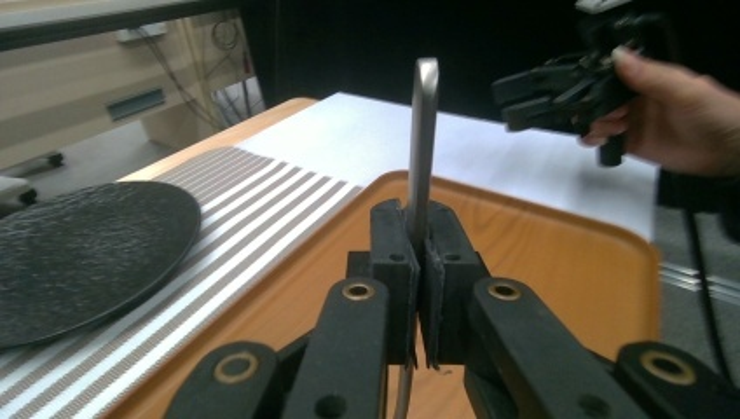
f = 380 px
(1) From where the camera sits, does pixel column 374, row 304 lie nearer than pixel column 224, row 102?
a) No b) Yes
Solution: b
(2) From where the camera sits, does pixel column 334, row 171 lie nearer than pixel column 23, row 339?
a) No b) Yes
Solution: a
(3) From where the camera sits, does pixel column 613, row 299 lie nearer than pixel column 253, row 110?
a) Yes b) No
Solution: a
(4) Give the 3D distance separating pixel column 224, row 102 and pixel column 374, row 304.
a) 764 mm b) 1818 mm c) 495 mm d) 1178 mm
Solution: b
(5) Distance of pixel column 496, row 84 from the lens?
a) 1478 mm b) 424 mm c) 227 mm d) 792 mm
Solution: b
(6) How far do you reckon pixel column 613, row 299 is from pixel column 496, row 84?
a) 254 mm b) 531 mm c) 367 mm
Solution: a
